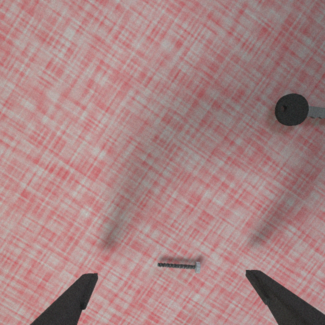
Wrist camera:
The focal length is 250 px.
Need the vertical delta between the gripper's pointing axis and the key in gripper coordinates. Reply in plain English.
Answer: Roughly 98 millimetres up.
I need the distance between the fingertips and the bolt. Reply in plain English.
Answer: It measures 14 millimetres.
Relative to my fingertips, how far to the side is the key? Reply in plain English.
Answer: 77 millimetres to the right to line up with the key.
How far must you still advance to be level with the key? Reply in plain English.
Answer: That'd be 11 millimetres.
